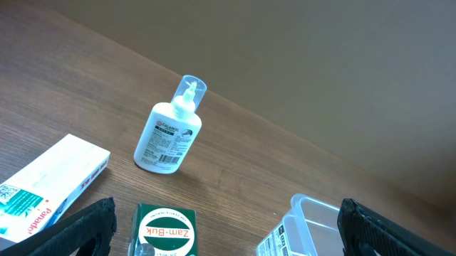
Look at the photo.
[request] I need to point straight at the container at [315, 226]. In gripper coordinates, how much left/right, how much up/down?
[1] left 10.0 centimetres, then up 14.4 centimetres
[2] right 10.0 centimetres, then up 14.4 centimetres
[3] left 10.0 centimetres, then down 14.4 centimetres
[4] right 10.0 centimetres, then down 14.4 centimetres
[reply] 4
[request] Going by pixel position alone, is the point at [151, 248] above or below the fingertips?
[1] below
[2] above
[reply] 1
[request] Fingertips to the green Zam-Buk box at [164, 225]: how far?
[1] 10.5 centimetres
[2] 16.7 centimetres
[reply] 2
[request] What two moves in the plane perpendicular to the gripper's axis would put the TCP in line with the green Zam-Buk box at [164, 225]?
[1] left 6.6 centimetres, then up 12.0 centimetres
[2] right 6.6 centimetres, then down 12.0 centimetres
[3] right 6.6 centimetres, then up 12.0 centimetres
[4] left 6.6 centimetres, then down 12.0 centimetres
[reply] 4
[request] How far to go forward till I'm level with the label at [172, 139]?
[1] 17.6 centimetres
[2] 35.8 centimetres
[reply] 1
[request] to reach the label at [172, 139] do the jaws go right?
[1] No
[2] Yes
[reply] 1
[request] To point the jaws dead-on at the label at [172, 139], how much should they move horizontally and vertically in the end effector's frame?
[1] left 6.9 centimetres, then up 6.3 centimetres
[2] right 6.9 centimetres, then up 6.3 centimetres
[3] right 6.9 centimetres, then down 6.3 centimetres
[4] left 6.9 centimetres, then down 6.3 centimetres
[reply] 4
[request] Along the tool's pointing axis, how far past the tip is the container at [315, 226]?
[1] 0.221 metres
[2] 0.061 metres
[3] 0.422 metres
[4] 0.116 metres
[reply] 4
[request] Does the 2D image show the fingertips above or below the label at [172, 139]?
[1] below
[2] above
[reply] 1
